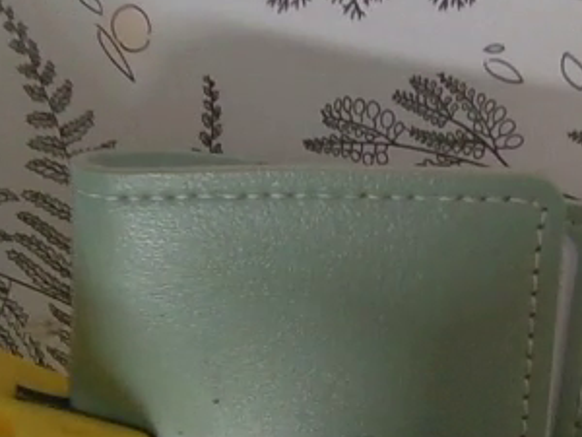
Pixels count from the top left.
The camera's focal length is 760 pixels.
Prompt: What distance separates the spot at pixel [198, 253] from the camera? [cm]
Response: 10.6 centimeters.

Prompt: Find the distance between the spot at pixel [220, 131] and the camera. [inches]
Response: 5.1 inches.

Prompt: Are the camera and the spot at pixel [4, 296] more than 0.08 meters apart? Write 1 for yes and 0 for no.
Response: 1

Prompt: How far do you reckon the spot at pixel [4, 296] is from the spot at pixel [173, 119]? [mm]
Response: 50 millimeters.

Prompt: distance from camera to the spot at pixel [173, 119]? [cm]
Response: 13.3 centimeters.

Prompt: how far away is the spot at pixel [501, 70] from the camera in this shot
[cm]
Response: 11.1 centimeters.

